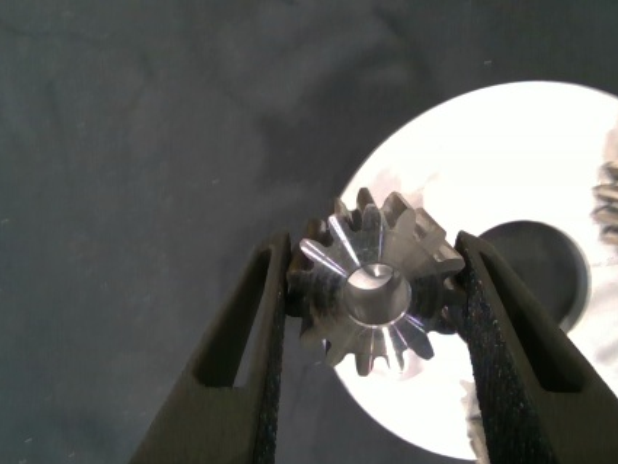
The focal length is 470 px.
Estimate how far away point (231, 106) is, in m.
0.157
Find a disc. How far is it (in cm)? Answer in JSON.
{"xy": [495, 160], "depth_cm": 15.5}
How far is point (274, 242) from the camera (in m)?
0.118
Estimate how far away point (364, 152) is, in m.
0.161
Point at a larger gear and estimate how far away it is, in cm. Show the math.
Pixel: (371, 291)
Edges: (355, 361), (393, 193)
Size in the image = √((393 - 355)² + (361 - 193)²) = 172 px
Physical size ≈ 4.3 cm
Depth = focal length · physical size / size in the image = 470 · 4.3 / 172 = 11.8 cm
